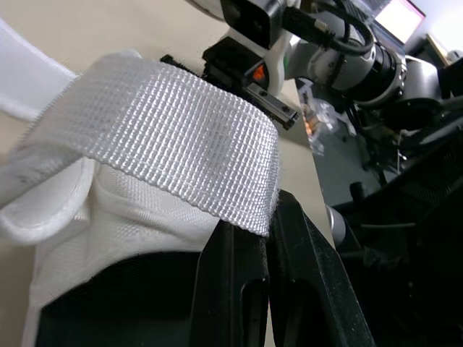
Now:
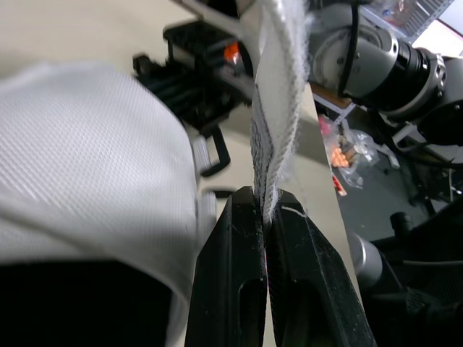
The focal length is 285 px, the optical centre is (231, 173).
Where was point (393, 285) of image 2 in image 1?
[354, 245]
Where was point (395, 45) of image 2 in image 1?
[373, 52]
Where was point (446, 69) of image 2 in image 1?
[407, 72]
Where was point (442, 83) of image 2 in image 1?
[403, 84]
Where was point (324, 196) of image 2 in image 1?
[307, 179]
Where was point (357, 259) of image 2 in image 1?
[327, 225]
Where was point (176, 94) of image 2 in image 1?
hidden
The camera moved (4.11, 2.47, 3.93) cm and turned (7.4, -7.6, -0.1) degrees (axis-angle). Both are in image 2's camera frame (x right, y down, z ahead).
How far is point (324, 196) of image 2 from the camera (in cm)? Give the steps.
In image 1: (307, 179)
Lens distortion: small
With the camera's turn undone = (307, 179) rotated by (-7.4, 7.6, 0.1) degrees = (350, 218)
Disparity in x = 350 - 324 = 26 px
Pixels from centre = 350 - 231 = 119 px
Depth = (focal length * move right - pixels from centre * move ahead) / disparity = (285 * 4.11 - 119 * 3.93) / 26 = (1171.35 - 467.67) / 26 = 703.68 / 26 = 27.1 cm
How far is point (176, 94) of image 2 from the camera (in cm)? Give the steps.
In image 1: hidden, so can't triangulate
Depth ~ 16.1 cm
